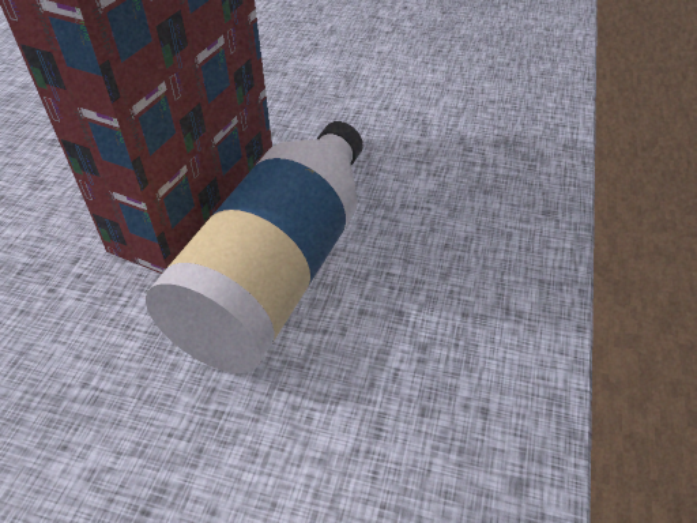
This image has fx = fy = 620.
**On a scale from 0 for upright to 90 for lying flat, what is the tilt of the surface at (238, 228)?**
89°

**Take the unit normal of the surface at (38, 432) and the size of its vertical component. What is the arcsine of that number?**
90°

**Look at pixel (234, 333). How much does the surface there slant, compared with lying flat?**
90°

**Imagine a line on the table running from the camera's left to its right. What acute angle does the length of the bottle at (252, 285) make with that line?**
66°

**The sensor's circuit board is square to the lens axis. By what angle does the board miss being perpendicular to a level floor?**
47°

